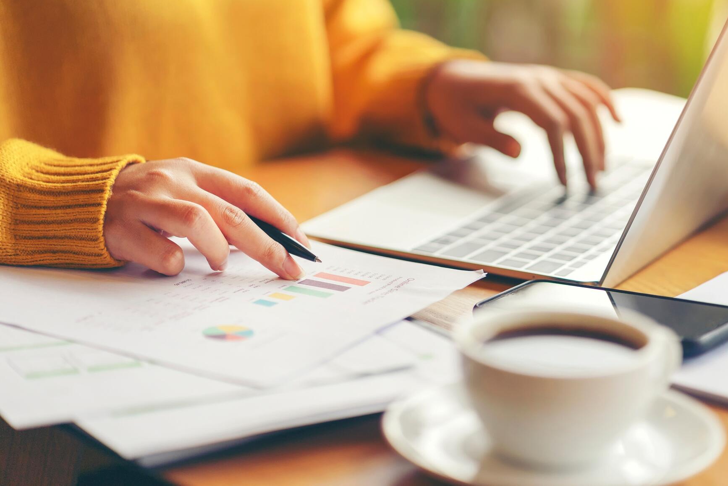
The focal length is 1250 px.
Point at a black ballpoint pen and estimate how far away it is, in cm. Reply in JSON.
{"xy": [285, 241], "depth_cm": 68.6}
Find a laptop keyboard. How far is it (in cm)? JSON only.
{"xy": [548, 225], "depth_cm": 79.2}
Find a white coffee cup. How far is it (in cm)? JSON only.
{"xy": [563, 393], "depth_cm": 47.3}
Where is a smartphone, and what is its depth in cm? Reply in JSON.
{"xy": [615, 303], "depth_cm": 63.2}
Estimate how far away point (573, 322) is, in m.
0.509
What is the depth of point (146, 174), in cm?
69.9
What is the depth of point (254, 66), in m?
1.031
